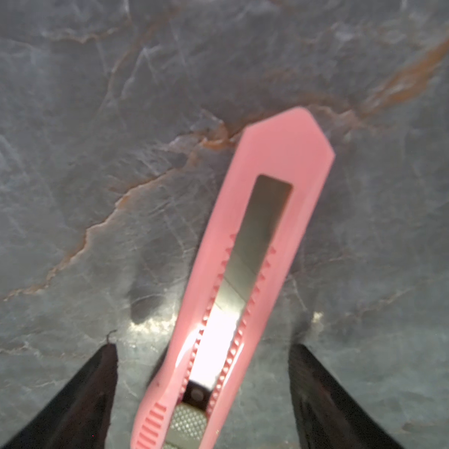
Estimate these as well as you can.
Side offset from my fingertips to the art knife at 247,272? Tell me briefly.
Answer: Probably 15 millimeters to the right.
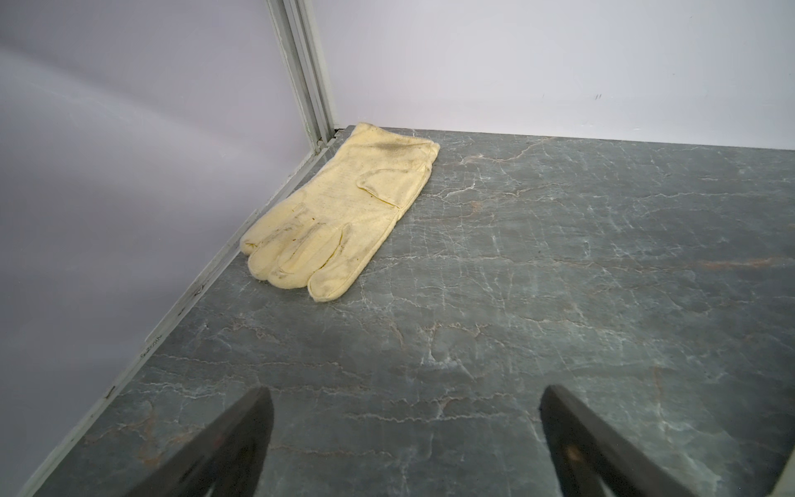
Side offset from my fingertips to the pale yellow glove? Tell me briefly.
Answer: Probably 57 millimeters to the left.
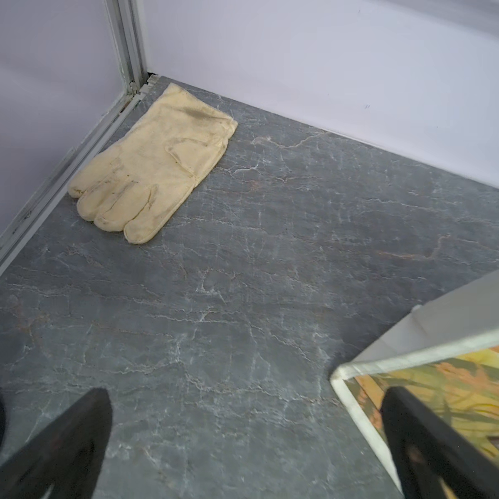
Side offset from my fingertips to the limp cream glove? Tell me briefly.
Answer: Probably 115 millimeters to the left.
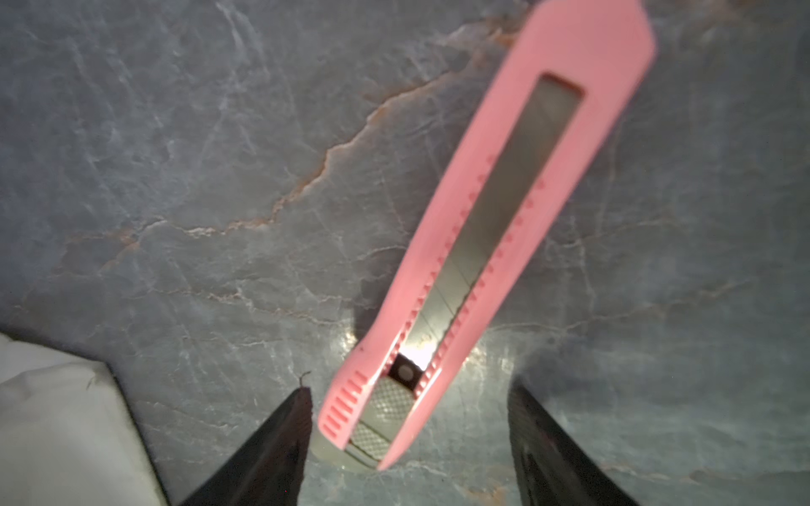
Side offset from my fingertips to the pink art knife at 481,228? Tell me briefly.
Answer: Probably 18 millimeters to the right.
